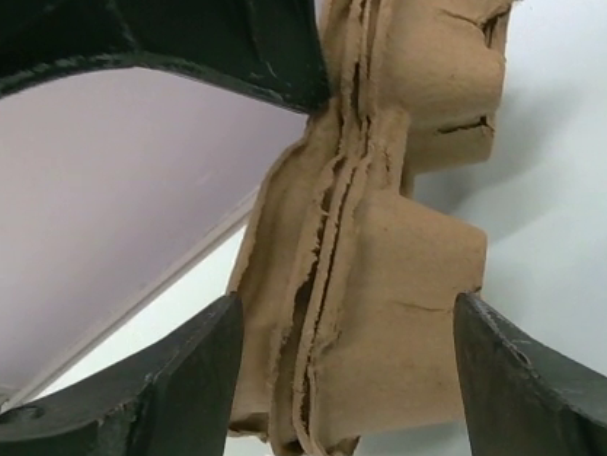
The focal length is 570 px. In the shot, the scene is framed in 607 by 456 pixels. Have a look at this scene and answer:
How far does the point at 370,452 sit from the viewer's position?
0.249m

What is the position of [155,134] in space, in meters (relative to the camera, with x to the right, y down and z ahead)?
(-0.105, -0.066, 0.418)

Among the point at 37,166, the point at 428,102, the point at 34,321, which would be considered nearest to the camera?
the point at 428,102

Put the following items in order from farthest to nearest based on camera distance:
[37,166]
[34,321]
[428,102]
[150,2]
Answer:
1. [34,321]
2. [37,166]
3. [428,102]
4. [150,2]

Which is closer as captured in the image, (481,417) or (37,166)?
(481,417)

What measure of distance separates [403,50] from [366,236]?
0.067 meters

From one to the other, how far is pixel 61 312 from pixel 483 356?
50.2 cm

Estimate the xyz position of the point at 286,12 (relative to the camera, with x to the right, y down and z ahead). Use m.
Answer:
(-0.005, -0.063, 0.169)

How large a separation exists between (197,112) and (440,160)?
9.18 inches

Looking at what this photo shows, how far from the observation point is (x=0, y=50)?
0.356 ft

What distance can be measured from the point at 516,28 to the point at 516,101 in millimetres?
48

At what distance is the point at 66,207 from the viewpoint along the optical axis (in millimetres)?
452

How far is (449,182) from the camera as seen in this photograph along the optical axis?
0.282m

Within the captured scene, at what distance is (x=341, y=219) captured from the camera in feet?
0.572

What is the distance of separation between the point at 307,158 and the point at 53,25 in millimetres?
90

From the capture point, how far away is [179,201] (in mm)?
468

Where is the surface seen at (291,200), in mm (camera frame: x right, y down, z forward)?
(-3, -9, 181)

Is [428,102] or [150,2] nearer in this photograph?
[150,2]

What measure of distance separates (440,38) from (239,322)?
0.121m

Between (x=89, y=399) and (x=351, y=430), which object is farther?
(x=351, y=430)

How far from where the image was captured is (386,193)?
0.183m

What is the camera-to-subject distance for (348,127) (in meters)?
0.190

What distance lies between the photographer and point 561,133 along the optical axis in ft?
0.816
